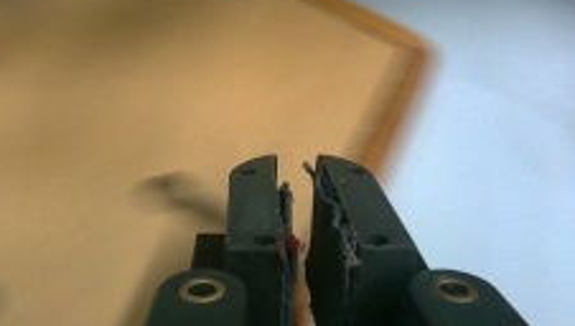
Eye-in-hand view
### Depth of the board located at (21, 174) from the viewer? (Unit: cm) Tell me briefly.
In this image, the depth of the board located at (21, 174) is roughly 14.2 cm.

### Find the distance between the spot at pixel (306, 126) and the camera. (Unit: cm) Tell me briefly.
In this image, the depth of the spot at pixel (306, 126) is roughly 16.9 cm.

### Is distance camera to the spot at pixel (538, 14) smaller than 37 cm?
yes

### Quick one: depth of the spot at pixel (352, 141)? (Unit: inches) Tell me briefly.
Measured from the camera, the spot at pixel (352, 141) is 6.7 in away.

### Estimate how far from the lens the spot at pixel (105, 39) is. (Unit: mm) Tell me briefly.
The distance from the camera to the spot at pixel (105, 39) is 172 mm.

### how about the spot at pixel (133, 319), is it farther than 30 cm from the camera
no

